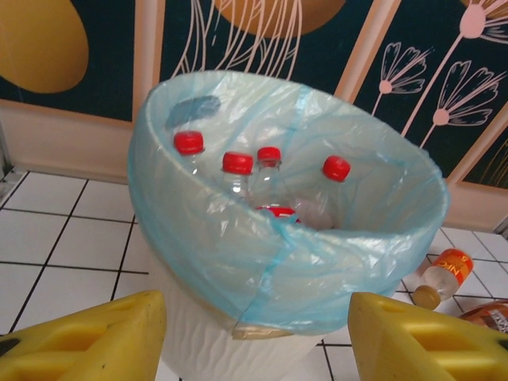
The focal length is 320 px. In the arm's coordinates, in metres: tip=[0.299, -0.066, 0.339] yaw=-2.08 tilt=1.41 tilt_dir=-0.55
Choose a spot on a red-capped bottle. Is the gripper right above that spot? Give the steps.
Red-capped bottle: at (187, 142)
Where the gripper would land: below the image
Error right in the image ≈ -0.050 m
Error up in the image ≈ 0.240 m
Image right, in the arm's axes = (cos(yaw), sin(yaw)) = (cos(-2.08), sin(-2.08)) = (-0.487, -0.873)
Image up, in the arm's axes = (-sin(yaw), cos(yaw)) = (0.873, -0.487)
Move = error right × image right + error up × image up = -0.050 × (-0.487, -0.873) + 0.240 × (0.873, -0.487) = (0.234, -0.073) m
New position = tip + move = (0.299, -0.066) + (0.234, -0.073) = (0.533, -0.139) m
Distance to move = √(0.234² + (-0.073)²) = 0.245 m
Lined up (within 0.02 m)? 0.245 ≥ 0.02, so no
